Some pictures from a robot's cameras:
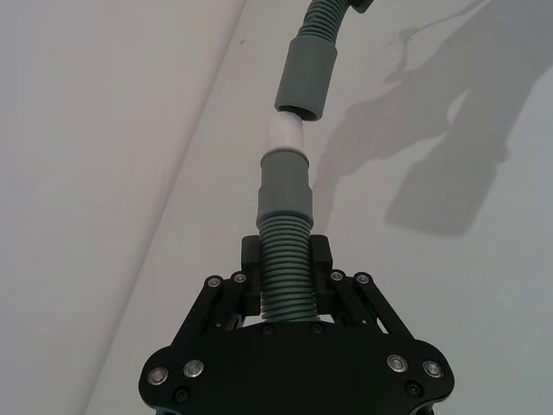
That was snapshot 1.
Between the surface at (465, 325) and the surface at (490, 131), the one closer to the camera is the surface at (465, 325).
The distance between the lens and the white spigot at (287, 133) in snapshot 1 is 6.7 in.
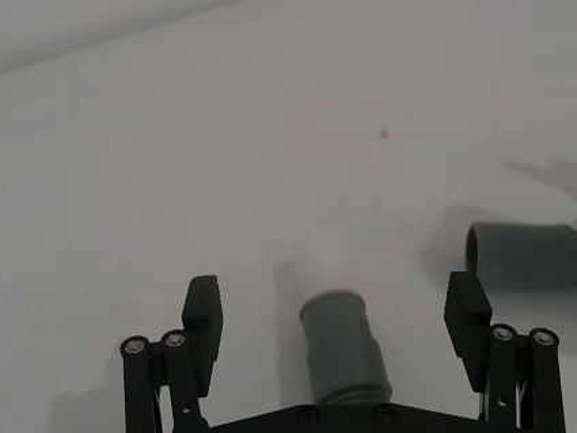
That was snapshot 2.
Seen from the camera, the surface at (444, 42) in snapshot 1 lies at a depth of 12.5 in.
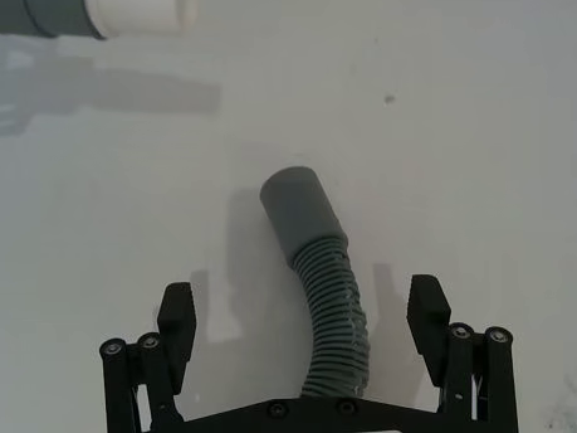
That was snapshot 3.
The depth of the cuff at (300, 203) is 7.5 in.
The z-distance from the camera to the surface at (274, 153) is 9.2 in.
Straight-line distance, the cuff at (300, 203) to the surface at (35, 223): 4.8 in.
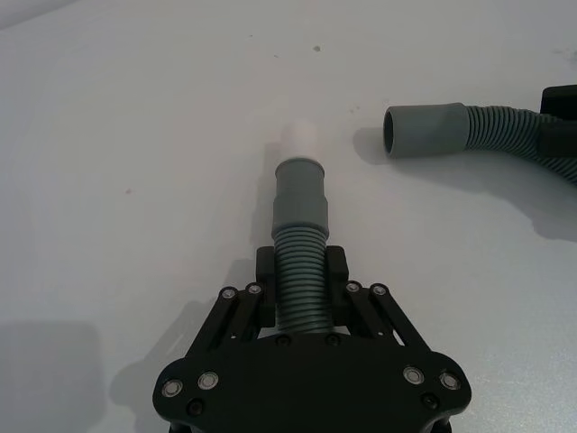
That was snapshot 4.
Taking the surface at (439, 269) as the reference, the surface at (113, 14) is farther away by 1.9 in.
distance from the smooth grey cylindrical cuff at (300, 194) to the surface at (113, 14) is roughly 6.2 in
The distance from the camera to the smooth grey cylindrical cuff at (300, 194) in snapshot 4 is 5.9 in.
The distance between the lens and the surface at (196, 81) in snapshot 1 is 21.0 in.
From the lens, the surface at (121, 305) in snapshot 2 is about 10.6 in away.
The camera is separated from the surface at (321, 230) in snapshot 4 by 5.8 in.
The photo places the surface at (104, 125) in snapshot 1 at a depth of 16.6 in.
